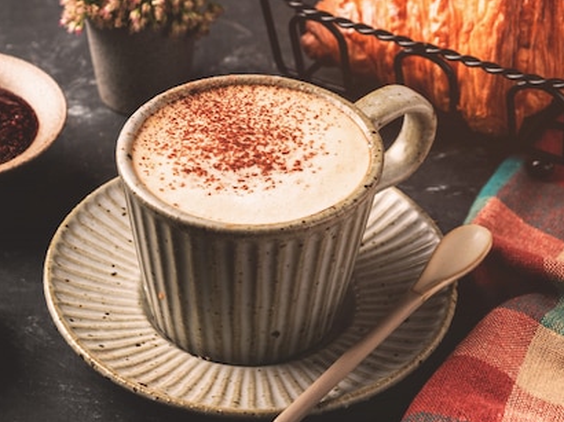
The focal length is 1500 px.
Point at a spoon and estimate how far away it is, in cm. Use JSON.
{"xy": [423, 290], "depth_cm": 52.1}
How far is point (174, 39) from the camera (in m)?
0.65
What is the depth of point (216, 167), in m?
0.51
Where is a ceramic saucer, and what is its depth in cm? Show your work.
Pixel: (218, 385)
Opposite edges: (48, 307), (449, 319)
Span in pixels = sqrt((449 - 48)^2 + (319 - 307)^2) = 401 px
Actual span: about 14.2 cm
Distance from the camera = focal length * actual span / span in pixels = 1500 * 14.2 / 401 = 53.1 cm
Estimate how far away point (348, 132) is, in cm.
51.6
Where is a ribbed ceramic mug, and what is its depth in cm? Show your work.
Pixel: (259, 206)
Opposite edges: (157, 327), (388, 85)
Span in pixels = sqrt((388 - 157)^2 + (327 - 85)^2) = 335 px
Actual span: about 11.3 cm
Distance from the camera = focal length * actual span / span in pixels = 1500 * 11.3 / 335 = 50.6 cm
